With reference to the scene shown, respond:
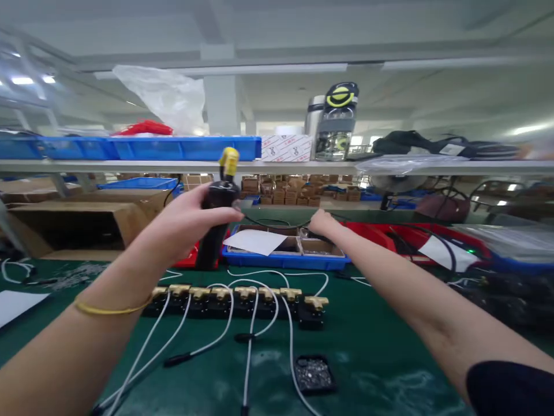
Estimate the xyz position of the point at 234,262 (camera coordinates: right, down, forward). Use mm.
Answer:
(-152, 252, 612)

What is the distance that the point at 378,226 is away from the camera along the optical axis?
2.570 ft

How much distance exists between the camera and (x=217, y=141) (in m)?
0.443

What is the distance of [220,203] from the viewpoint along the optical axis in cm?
20.5

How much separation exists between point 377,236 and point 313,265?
0.305m

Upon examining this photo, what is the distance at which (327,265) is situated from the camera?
2.095ft

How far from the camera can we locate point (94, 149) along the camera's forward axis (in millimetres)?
448

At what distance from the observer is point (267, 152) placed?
45.6cm

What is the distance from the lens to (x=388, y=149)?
704 mm

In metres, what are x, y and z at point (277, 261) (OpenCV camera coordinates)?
(-0.001, 0.247, 0.627)

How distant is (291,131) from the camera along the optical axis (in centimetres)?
61.7

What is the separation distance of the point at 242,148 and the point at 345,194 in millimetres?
4090

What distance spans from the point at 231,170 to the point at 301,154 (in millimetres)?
303

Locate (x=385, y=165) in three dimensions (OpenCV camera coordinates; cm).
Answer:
(26.5, -14.1, 49.1)

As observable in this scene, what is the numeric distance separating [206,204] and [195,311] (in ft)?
1.348

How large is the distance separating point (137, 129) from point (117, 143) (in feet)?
0.266

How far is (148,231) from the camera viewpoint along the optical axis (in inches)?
6.23
